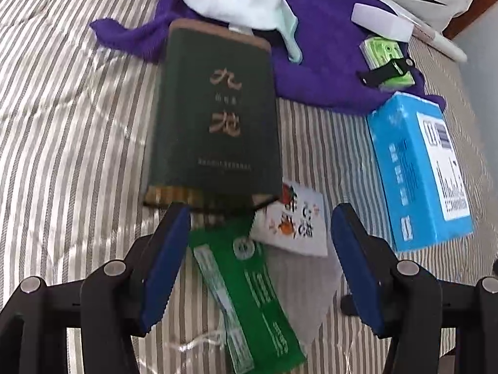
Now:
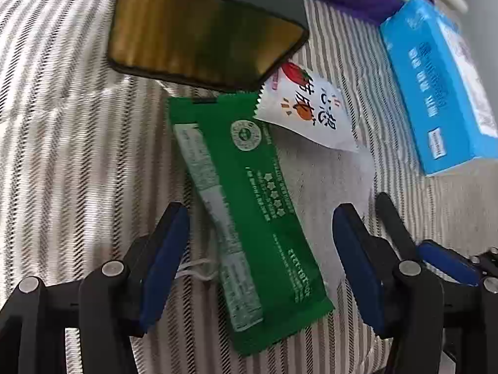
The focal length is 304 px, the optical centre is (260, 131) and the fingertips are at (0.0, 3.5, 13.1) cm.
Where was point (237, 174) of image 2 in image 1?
[237, 276]
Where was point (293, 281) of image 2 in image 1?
[275, 344]
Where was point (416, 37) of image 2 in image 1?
[396, 133]
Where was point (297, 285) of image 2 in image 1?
[278, 346]
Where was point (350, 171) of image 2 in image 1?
[321, 271]
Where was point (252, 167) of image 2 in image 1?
[248, 269]
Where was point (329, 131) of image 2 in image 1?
[306, 240]
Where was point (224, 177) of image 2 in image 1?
[228, 280]
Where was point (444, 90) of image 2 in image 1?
[414, 184]
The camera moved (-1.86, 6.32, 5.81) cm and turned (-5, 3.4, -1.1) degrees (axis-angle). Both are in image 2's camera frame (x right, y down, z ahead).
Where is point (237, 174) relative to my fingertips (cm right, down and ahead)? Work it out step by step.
Match in image 1: (237, 276)
Lens distortion: too large to triangulate
Depth ≈ 13.9 cm
Right of the camera = (x - centre x) * depth / focal length = (237 - 260) * 13.9 / 304 = -1.1 cm
Down from the camera = (y - centre y) * depth / focal length = (174 - 131) * 13.9 / 304 = 2.0 cm
Offset = (right, down, depth) - fingertips = (-1.1, 2.0, 13.9) - (0.0, 3.5, 13.1) = (-1.1, -1.5, 0.8) cm
Between the fingers? maybe
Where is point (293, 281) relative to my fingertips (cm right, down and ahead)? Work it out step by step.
Match in image 1: (275, 344)
Lens distortion: noticeable, but triangulation still works here
With the camera's turn undone = (275, 344) rotated by (5, -3.4, 1.1) degrees = (253, 307)
Disparity in x = 253 - 293 = -40 px
Pixels from centre = 253 - 260 = -7 px
Depth = (focal length * move right - pixels from centre * move ahead) / disparity = (304 * (-1.86) - (-7) * 5.81) / (-40) = (-565.44 - (-40.67)) / (-40) = -524.77 / (-40) = 13.1 cm
Right of the camera ≈ 1.6 cm
Down from the camera ≈ 7.1 cm
Offset = (right, down, depth) - fingertips = (1.6, 7.1, 13.1) - (0.0, 3.5, 13.1) = (1.6, 3.6, 0.0) cm
Between the fingers? no
